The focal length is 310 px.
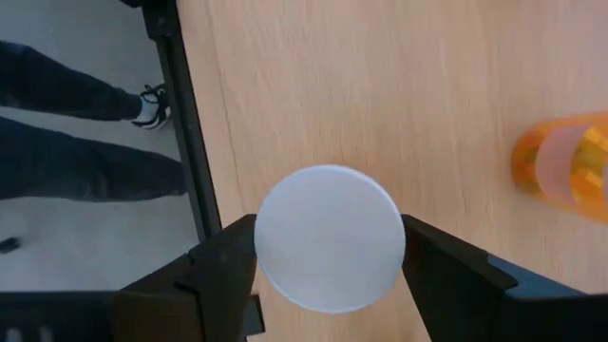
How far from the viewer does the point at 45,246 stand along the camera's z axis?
119.9 cm

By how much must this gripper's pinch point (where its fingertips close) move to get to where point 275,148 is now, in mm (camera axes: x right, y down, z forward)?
(-24, -31, 48)

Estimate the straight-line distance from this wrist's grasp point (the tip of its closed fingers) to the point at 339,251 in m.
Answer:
0.020

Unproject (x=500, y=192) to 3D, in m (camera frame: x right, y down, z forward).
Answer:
(0.091, 0.009, 0.139)

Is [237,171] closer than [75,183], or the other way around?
[237,171]

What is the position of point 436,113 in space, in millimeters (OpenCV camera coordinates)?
(62, -28, 141)

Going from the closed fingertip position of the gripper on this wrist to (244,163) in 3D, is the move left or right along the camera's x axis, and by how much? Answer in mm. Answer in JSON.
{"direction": "left", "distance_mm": 40}

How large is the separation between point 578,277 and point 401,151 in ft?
0.315

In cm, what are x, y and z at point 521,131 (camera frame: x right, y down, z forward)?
(9.7, -1.9, 13.5)

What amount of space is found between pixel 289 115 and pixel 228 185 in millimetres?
75

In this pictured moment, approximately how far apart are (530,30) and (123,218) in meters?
1.264

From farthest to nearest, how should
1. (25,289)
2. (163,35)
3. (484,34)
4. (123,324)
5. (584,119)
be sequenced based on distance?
(25,289)
(163,35)
(484,34)
(584,119)
(123,324)

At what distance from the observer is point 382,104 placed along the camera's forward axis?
14.5cm

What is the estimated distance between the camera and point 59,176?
21.13 inches

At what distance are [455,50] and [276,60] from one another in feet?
0.271

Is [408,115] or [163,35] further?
[163,35]

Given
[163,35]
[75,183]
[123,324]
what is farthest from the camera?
[75,183]

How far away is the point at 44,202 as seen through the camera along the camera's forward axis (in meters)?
1.182

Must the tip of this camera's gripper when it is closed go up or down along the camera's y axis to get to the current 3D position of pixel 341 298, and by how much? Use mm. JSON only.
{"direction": "down", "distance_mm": 18}

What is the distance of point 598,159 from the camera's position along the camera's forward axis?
0.087 meters

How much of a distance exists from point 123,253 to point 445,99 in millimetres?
1279

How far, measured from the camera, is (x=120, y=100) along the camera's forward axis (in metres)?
0.903

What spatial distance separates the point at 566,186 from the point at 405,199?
0.199 feet

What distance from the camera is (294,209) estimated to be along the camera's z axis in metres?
0.091

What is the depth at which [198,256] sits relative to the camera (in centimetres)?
7.2

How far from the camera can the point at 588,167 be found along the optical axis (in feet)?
0.298
